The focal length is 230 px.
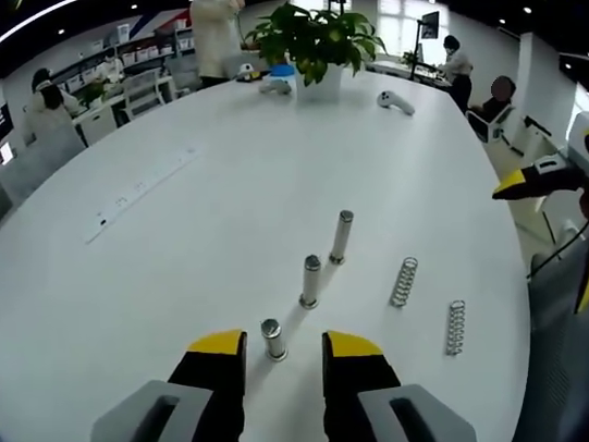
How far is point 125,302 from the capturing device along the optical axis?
7.14 inches

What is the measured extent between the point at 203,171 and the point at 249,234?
174 millimetres

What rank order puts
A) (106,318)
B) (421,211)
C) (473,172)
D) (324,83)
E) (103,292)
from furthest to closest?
(324,83) → (473,172) → (421,211) → (103,292) → (106,318)

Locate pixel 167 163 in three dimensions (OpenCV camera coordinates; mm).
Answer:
(-244, -112, 384)

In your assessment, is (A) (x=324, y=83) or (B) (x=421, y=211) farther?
(A) (x=324, y=83)

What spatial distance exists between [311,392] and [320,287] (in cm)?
9.4

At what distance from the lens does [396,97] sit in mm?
593

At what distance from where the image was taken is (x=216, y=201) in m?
0.29

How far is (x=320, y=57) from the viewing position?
51.3 centimetres

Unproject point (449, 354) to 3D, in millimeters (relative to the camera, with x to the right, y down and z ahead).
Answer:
(136, 115, 141)

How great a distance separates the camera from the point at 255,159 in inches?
14.69

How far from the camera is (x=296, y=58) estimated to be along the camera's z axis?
1.640ft

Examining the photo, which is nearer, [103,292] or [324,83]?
[103,292]

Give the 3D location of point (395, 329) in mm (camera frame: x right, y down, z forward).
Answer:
(87, 92, 167)

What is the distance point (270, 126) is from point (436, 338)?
1.605 ft

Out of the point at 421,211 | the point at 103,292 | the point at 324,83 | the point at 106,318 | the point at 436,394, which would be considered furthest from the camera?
the point at 324,83

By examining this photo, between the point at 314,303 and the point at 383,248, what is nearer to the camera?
the point at 314,303

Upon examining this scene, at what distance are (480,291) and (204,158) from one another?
46.3cm

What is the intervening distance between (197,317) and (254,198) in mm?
167

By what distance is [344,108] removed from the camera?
599 millimetres

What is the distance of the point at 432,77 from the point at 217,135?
121.29 inches

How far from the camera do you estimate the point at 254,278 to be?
0.21 meters

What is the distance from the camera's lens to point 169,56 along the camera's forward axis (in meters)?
3.57
